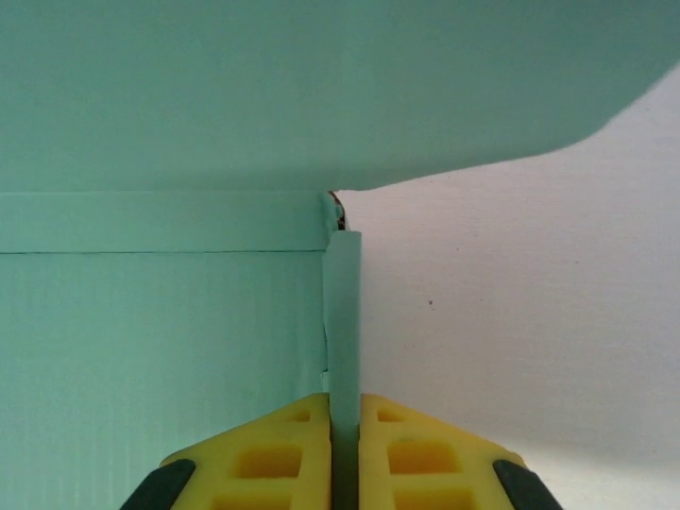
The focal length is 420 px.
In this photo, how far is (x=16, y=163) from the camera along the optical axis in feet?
0.36

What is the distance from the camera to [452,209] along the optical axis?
10.8 centimetres

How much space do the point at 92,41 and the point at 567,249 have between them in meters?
0.14

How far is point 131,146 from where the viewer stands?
0.11 m

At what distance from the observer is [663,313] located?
0.10 m

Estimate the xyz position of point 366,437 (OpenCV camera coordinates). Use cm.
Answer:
(0.4, 3.2, 7.1)

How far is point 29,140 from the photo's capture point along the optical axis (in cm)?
11.0

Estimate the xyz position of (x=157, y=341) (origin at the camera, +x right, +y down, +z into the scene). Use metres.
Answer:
(-0.048, 0.023, 0.108)

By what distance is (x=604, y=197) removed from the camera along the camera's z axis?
9.9 centimetres

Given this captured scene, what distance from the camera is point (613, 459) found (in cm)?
9.8

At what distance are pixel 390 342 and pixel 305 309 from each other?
0.02m

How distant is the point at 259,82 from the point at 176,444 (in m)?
0.10

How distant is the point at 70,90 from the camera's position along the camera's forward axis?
0.362 ft

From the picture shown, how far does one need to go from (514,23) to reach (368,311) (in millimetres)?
80
